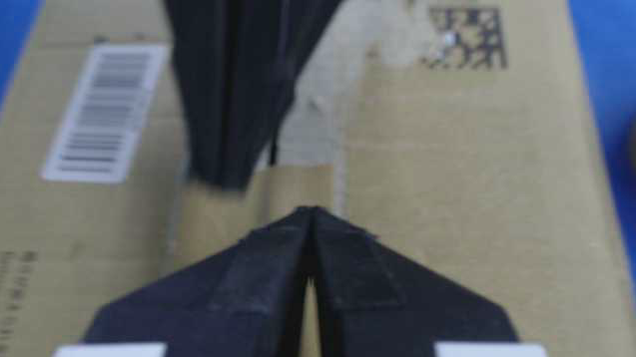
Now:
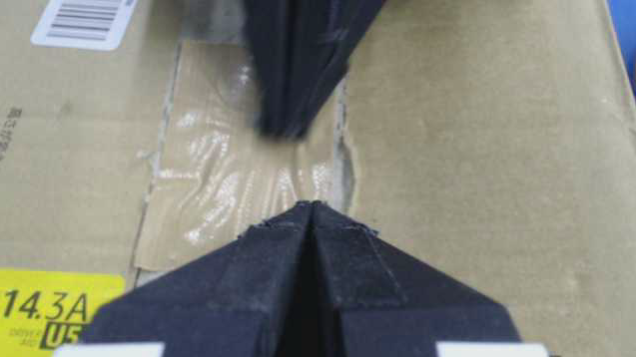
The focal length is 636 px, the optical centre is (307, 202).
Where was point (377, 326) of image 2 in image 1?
on the gripper
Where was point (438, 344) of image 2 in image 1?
on the gripper
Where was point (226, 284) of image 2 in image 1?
on the gripper
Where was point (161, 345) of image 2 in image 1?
on the gripper
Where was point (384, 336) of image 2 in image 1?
on the gripper
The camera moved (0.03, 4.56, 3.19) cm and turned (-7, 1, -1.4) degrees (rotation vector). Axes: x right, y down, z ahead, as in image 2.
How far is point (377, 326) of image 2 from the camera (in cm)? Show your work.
Same point in image 1: it moves with the camera, so can't triangulate
Depth by eye ≈ 7.2 cm
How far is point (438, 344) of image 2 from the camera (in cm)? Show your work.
Same point in image 1: it moves with the camera, so can't triangulate
Depth by eye ≈ 7.0 cm
